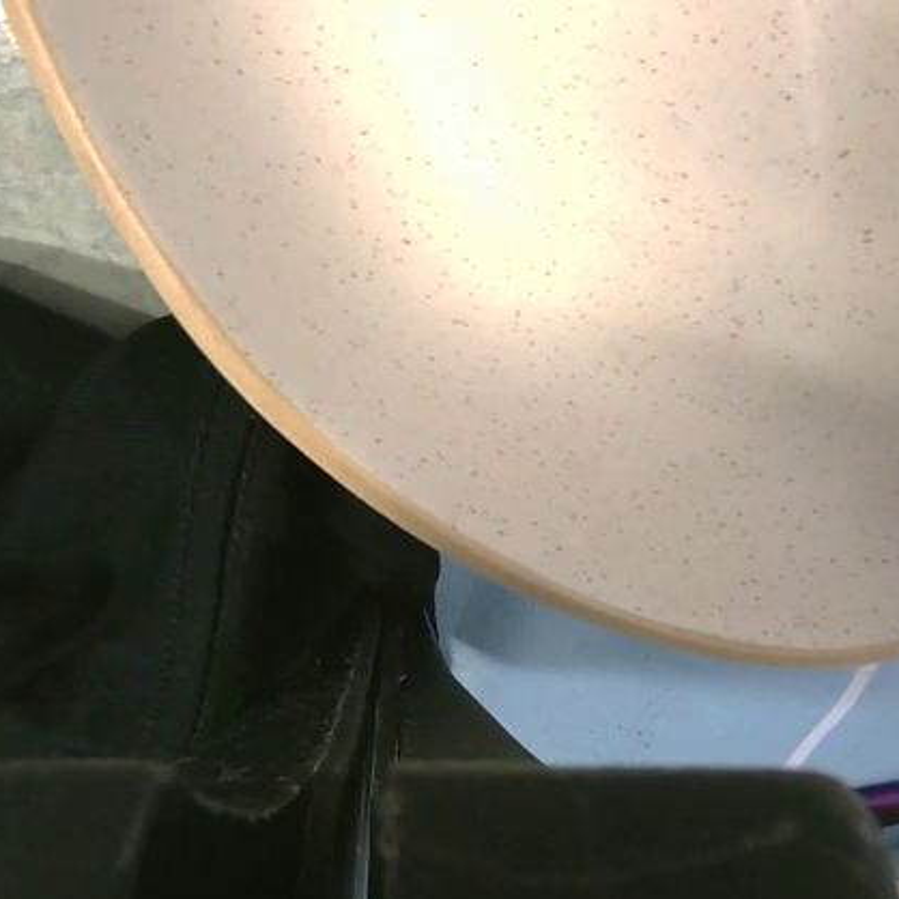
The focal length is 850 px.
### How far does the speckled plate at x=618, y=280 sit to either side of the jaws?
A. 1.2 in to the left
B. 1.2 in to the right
B.

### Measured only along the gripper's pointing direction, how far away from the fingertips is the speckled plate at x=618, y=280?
0.3 in

